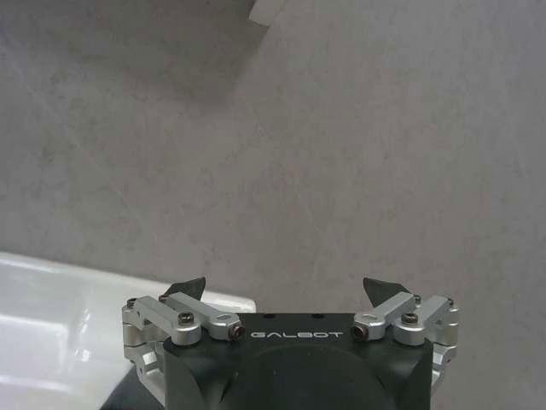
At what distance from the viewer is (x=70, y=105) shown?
13.94 inches

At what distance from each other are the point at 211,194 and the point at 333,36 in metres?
0.241

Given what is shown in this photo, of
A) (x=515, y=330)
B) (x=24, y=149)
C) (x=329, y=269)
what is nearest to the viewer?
(x=24, y=149)

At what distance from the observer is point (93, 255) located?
1.285ft

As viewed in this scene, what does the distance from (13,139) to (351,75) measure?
0.394m

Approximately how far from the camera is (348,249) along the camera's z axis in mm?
463

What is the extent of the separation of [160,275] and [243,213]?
0.426ft

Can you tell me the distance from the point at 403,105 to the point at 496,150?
17.2 centimetres

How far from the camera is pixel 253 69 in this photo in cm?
38.4

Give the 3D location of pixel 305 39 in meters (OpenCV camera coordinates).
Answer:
(0.045, -0.198, 0.389)

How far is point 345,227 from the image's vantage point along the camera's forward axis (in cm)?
45.5

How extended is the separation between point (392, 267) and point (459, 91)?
262mm

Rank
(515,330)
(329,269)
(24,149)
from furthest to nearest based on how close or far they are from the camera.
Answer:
1. (515,330)
2. (329,269)
3. (24,149)

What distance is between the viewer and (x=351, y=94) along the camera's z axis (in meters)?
0.416

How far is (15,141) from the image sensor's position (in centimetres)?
35.1

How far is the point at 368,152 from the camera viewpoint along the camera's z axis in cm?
43.7

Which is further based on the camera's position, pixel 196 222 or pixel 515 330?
pixel 515 330

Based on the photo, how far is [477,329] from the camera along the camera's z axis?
544 millimetres

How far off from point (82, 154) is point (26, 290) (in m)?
0.165

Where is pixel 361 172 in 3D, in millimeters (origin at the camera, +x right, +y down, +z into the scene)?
(125, -46, 441)

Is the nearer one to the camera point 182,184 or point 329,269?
point 182,184

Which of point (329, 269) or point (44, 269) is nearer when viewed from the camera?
point (44, 269)

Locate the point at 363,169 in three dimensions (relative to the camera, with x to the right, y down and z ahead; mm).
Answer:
(129, -50, 442)
